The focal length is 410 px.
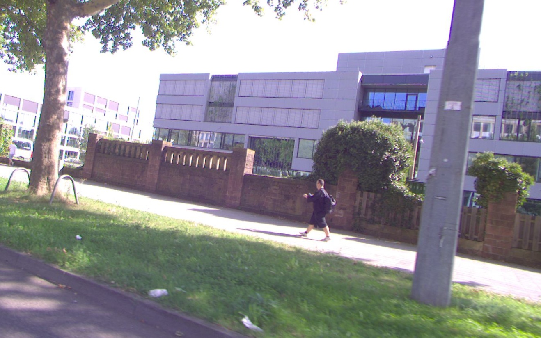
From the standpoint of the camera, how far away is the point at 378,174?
14789mm

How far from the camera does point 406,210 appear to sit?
14.3 m

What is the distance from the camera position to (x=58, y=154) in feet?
32.3

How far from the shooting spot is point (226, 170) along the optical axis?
17740mm

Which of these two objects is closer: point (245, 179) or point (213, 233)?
point (213, 233)

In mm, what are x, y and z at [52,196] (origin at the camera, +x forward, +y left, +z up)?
(9057, 5149, -634)

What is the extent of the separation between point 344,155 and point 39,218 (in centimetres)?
1087

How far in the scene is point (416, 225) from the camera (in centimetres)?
1422

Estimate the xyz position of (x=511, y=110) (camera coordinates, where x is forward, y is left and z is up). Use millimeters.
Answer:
(44295, -24303, 5791)

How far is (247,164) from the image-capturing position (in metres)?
17.2

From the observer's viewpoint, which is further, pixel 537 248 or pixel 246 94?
pixel 246 94

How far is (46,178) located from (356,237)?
950cm

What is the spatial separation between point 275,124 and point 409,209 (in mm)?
41453

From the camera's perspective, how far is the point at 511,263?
42.5 ft

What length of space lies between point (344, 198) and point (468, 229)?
398 centimetres

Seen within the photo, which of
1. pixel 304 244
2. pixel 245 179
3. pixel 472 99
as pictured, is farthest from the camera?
pixel 245 179

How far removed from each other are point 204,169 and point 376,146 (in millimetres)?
7502

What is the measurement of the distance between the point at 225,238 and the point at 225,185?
8899 mm

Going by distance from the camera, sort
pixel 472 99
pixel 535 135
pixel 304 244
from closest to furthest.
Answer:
pixel 472 99 < pixel 304 244 < pixel 535 135

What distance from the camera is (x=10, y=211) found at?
736 cm

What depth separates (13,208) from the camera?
779 cm

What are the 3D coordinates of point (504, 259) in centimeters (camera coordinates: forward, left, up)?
(1307, -697, -260)

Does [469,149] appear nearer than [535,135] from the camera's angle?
Yes
